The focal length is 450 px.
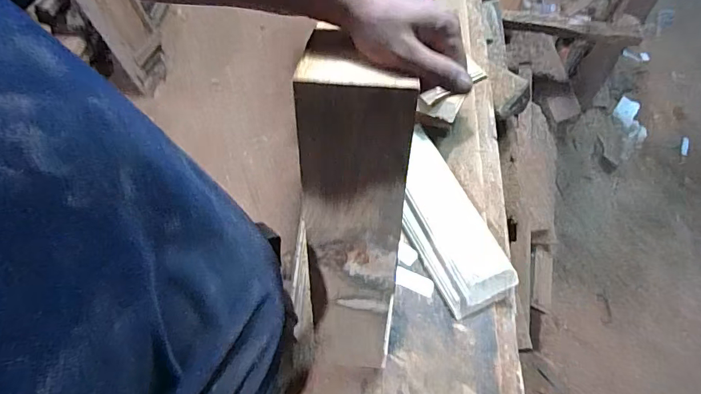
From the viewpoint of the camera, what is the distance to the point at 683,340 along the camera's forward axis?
62.67 inches

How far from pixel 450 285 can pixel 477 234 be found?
11.4cm

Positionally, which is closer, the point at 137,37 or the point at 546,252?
the point at 546,252

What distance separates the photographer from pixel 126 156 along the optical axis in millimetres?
278

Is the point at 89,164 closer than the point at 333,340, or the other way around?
the point at 89,164

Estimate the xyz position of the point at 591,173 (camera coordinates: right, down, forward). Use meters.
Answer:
(1.032, -0.099, 1.907)

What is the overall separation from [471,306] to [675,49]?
2.12m

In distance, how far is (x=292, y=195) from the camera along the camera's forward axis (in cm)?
163.4

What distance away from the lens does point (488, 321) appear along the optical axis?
2.624ft

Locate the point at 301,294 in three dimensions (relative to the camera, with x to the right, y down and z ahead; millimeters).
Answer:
(-90, 180, 826)

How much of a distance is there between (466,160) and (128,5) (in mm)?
1448

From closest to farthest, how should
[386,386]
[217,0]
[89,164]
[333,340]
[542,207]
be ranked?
[89,164] < [217,0] < [333,340] < [386,386] < [542,207]

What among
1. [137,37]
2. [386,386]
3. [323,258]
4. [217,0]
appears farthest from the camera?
[137,37]

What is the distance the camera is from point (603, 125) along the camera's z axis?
197.7cm

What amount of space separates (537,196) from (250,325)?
1316 millimetres

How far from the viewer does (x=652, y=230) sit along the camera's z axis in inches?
71.66

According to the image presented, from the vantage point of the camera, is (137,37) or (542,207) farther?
(137,37)

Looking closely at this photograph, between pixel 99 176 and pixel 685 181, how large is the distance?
2281 millimetres

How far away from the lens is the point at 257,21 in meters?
2.10

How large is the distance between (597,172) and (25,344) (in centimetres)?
209.6

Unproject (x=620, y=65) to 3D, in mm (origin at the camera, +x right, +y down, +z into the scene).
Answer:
(1319, -642, 2175)

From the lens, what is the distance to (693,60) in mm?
2131

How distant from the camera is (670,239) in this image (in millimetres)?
1802
